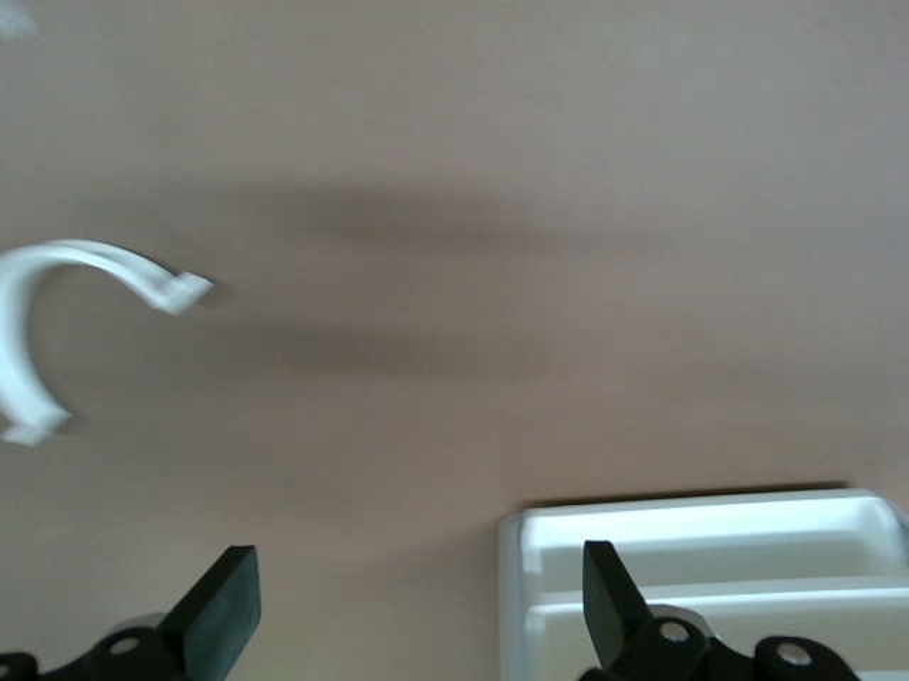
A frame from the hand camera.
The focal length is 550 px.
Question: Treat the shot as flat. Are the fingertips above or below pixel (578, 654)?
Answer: Above

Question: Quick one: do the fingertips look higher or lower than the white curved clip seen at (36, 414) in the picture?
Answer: Lower

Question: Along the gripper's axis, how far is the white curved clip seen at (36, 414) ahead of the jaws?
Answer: 25.2 centimetres

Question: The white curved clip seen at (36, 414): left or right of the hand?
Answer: Left

